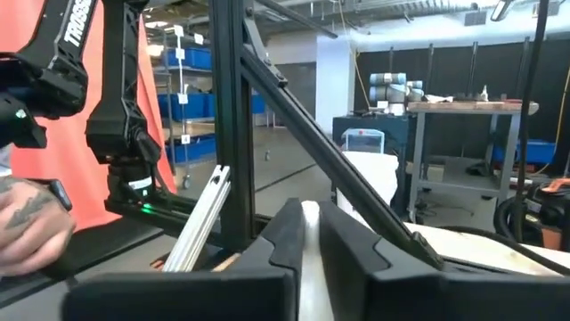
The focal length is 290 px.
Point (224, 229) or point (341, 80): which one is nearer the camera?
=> point (224, 229)
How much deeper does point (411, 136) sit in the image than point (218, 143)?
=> 1.89 m
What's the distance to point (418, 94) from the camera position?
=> 2.29 m
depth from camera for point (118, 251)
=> 1.71 m
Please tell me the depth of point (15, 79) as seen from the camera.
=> 0.29 m
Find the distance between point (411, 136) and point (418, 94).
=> 0.36 m
